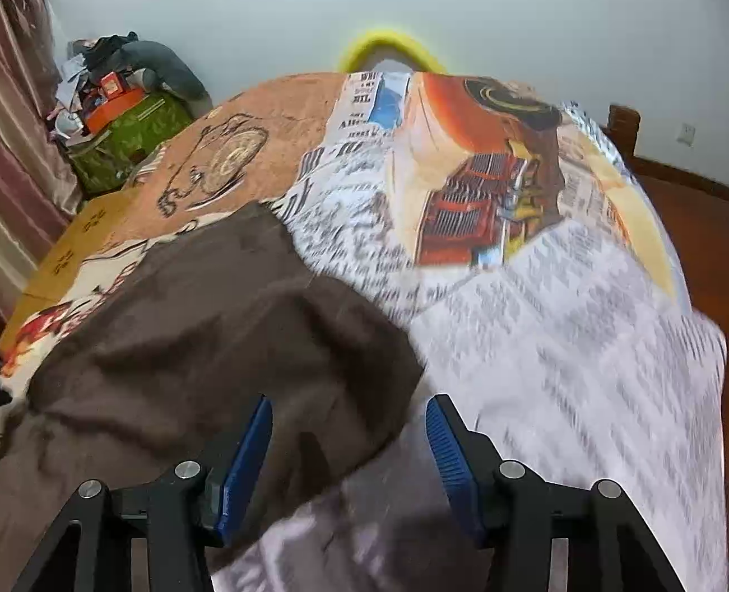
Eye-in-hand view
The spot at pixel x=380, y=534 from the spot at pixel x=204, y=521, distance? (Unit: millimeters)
103 millimetres

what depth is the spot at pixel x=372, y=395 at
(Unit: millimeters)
153 millimetres

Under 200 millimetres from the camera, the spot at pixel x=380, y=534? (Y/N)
Y

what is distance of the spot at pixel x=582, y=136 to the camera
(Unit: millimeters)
382 millimetres

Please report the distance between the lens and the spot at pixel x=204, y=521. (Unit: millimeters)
56 millimetres

